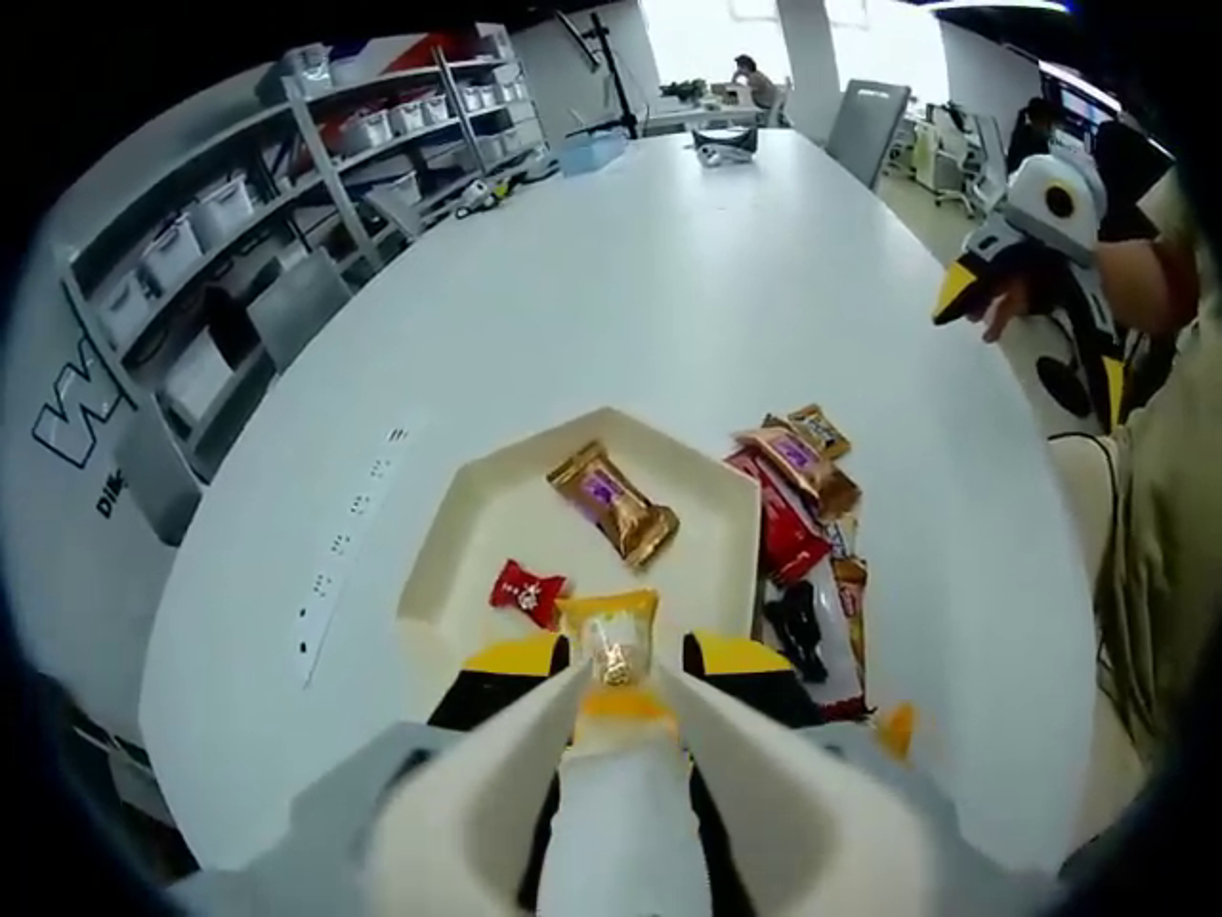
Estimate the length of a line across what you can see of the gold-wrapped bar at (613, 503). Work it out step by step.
True size ≈ 3.1 cm
Edges: (595, 522), (632, 484)
Apparent size = √((632 − 595)² + (522 − 484)²) = 53 px
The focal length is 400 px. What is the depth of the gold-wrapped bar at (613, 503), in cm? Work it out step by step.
Distance = focal length × true size / apparent size = 400 × 3.1 / 53 = 23.4 cm
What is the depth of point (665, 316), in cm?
37.1
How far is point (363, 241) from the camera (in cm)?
163.9
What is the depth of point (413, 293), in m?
0.63
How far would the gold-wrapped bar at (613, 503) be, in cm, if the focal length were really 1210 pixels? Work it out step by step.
Distance = focal length × true size / apparent size = 1210 × 3.1 / 53 = 70.8 cm
